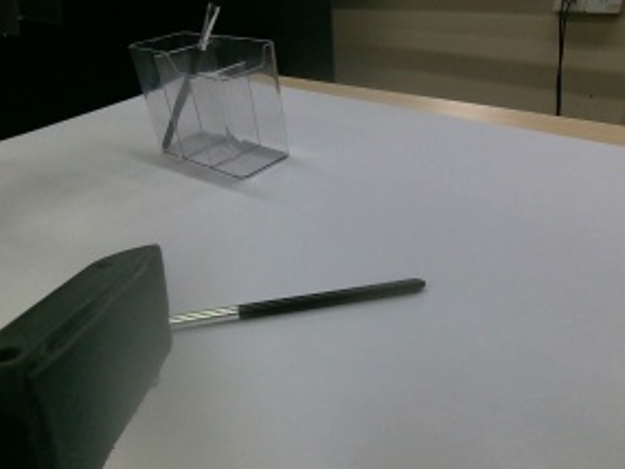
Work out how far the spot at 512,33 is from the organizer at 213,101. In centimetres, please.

Best guess: 131.0 centimetres.

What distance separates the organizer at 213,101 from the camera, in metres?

Roughly 0.377 metres from the viewpoint.

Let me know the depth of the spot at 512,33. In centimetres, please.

137.9 centimetres from the camera.

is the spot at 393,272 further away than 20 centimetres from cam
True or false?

true

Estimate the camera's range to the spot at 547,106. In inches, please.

Looks like 55.6 inches.

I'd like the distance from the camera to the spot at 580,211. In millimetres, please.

303 millimetres from the camera.

